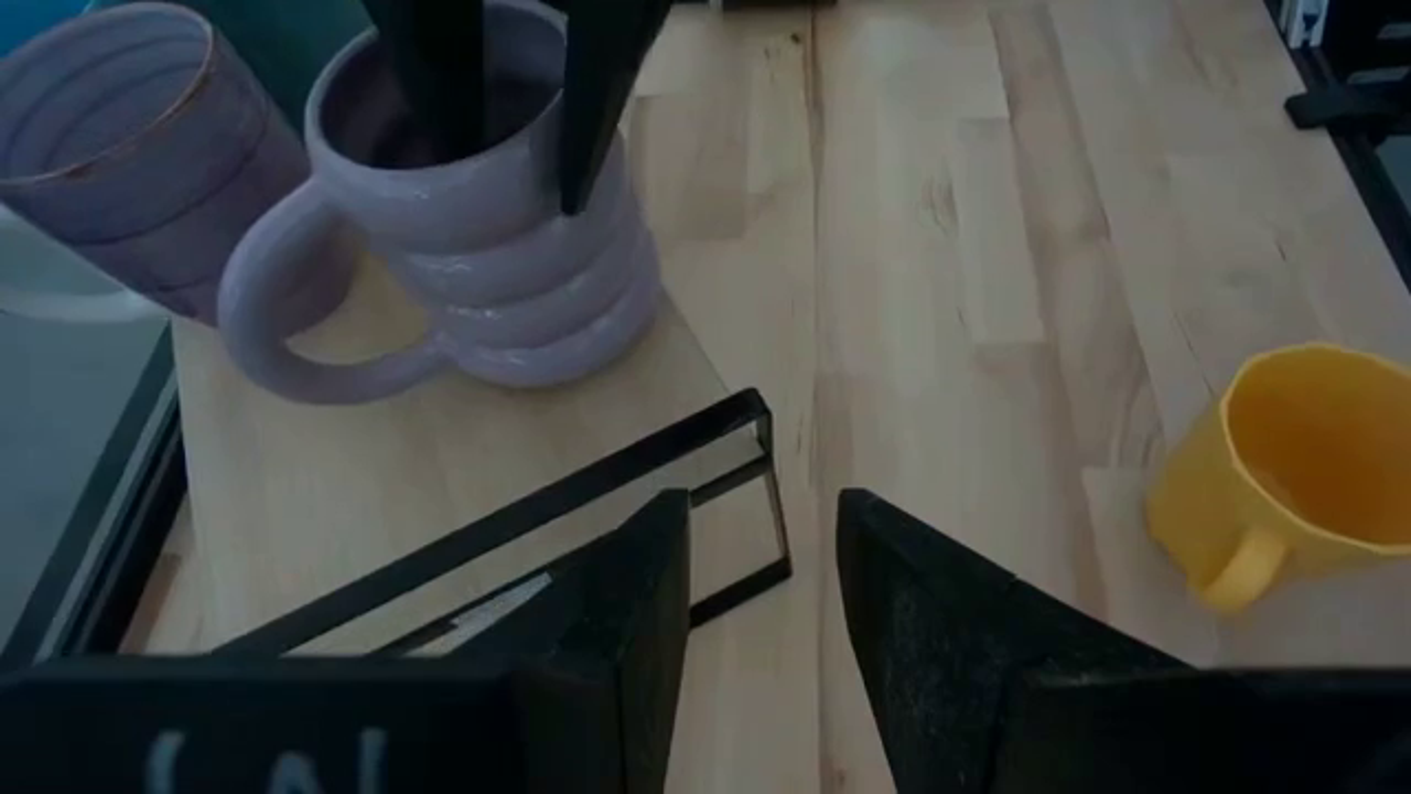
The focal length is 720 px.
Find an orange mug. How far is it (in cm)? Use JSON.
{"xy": [1251, 484], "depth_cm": 26.5}
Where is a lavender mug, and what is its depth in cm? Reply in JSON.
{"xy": [532, 279], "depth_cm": 20.4}
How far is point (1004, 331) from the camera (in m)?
0.42
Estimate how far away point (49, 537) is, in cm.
137.3
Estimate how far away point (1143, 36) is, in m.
0.52
